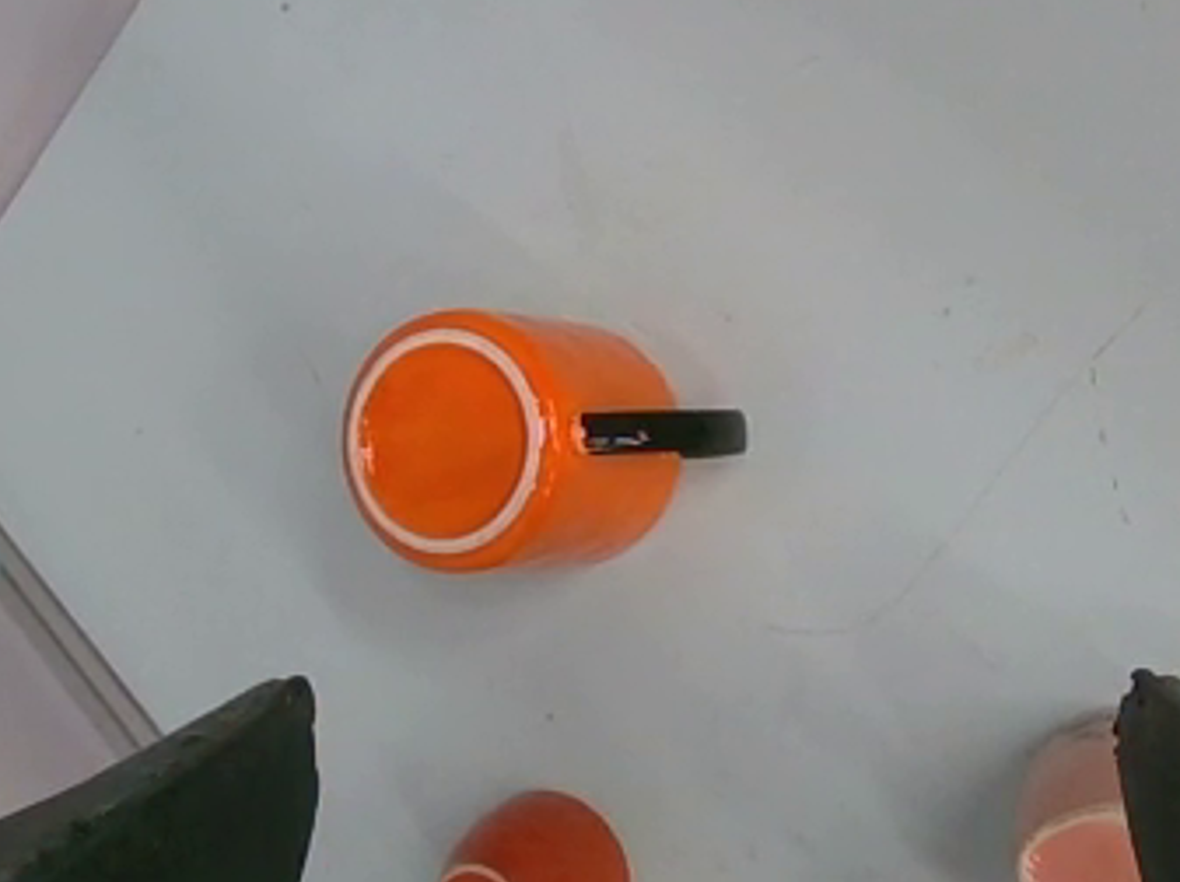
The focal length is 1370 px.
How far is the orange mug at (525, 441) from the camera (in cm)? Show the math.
Physical span ≈ 12.8 cm
Edge pixels: (344, 441), (744, 441)
Span in pixels = 744 − 344 = 400 px
Distance from the camera = focal length × physical span ÷ span in pixels = 1370 × 12.8 ÷ 400 = 43.8 cm
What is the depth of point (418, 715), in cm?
53.1
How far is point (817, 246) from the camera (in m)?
0.47
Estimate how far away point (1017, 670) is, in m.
0.45
